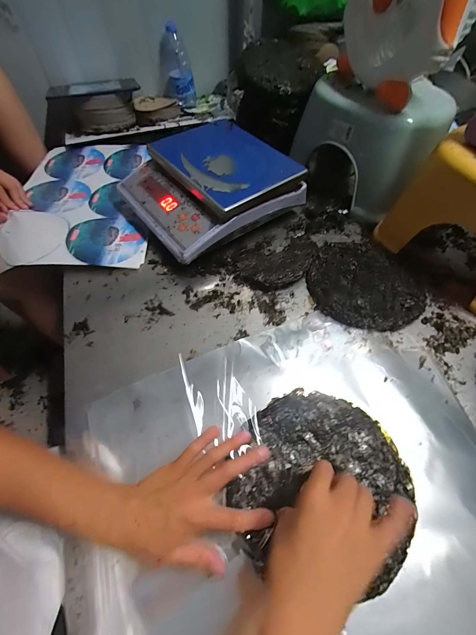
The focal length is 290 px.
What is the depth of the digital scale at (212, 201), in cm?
59.4
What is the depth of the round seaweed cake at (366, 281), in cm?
53.1
